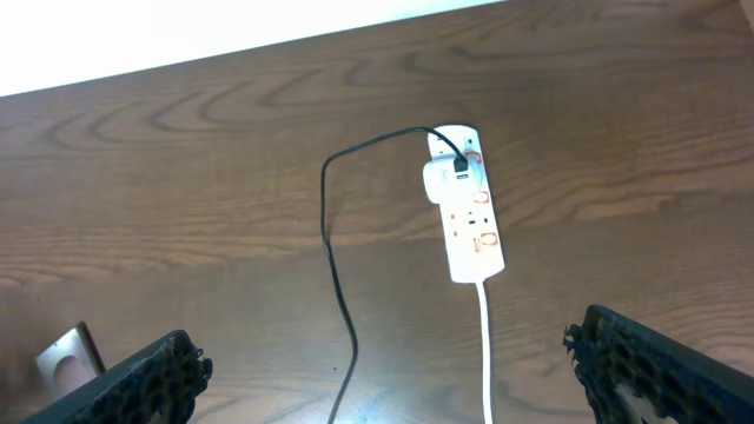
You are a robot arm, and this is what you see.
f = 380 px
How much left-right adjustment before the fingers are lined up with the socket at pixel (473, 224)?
4.7 inches to the right.
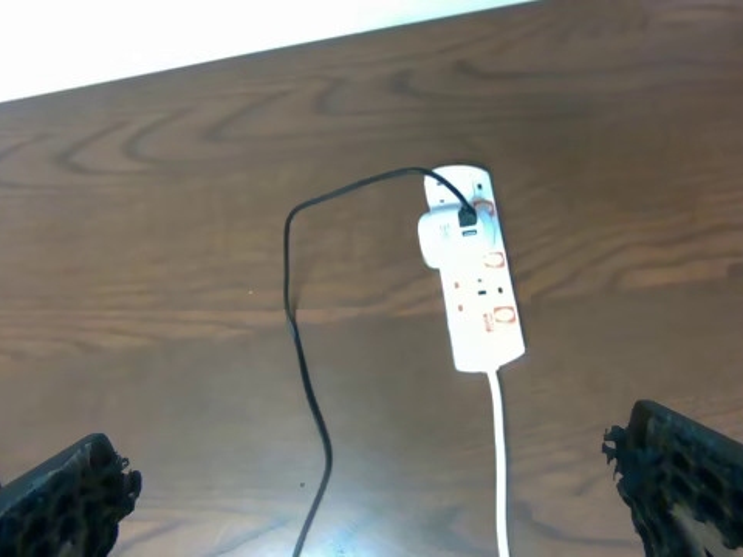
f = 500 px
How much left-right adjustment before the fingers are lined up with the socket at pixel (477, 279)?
4.6 inches to the right.
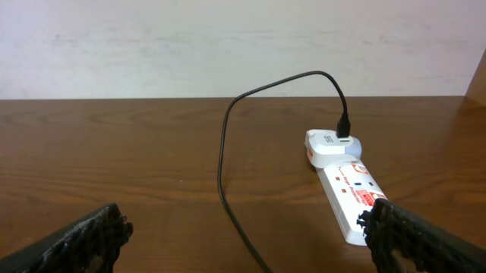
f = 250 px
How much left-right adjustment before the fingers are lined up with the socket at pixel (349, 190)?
5.2 inches to the right.
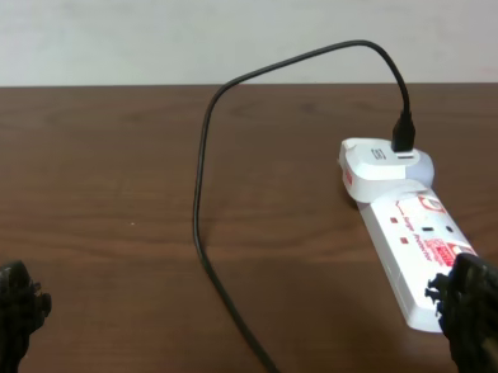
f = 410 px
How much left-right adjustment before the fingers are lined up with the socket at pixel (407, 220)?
5.3 inches to the right.
